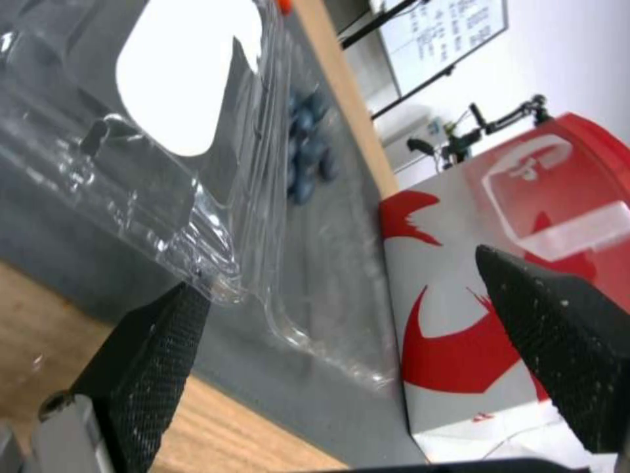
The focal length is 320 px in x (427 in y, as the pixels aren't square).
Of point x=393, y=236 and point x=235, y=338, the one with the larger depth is point x=393, y=236.
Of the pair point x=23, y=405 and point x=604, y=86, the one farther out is point x=604, y=86.
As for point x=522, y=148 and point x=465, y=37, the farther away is point x=465, y=37.
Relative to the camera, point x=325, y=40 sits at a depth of 55.5 centimeters.
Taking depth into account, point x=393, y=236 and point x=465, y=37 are 248.6 centimeters apart.
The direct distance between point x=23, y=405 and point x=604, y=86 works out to 377.9 centimeters.
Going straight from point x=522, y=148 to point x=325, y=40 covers 33.8 centimeters.
